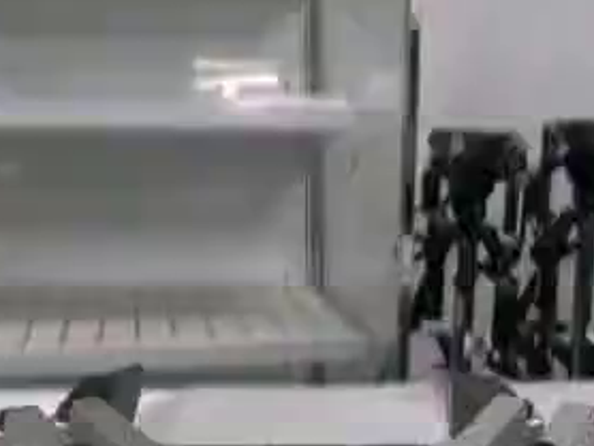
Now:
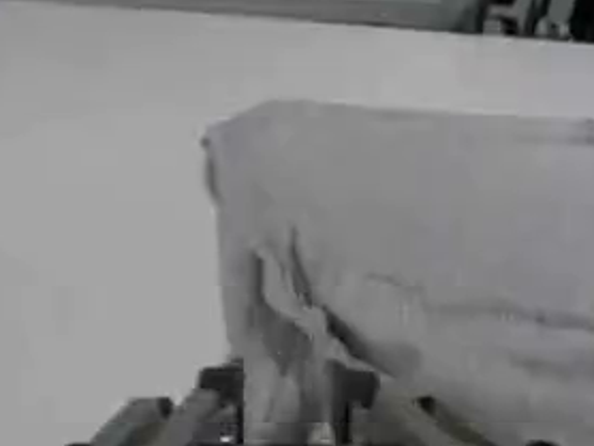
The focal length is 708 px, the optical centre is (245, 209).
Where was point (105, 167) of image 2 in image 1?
out of view
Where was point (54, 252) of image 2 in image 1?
out of view
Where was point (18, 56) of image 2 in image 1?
out of view
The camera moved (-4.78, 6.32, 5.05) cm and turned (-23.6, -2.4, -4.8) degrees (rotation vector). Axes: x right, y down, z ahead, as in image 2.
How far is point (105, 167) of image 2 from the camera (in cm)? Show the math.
In image 1: out of view, so can't triangulate
Estimated depth ≈ 41.8 cm
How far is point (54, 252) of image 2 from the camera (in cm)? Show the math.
In image 1: out of view, so can't triangulate
Estimated depth ≈ 34.0 cm
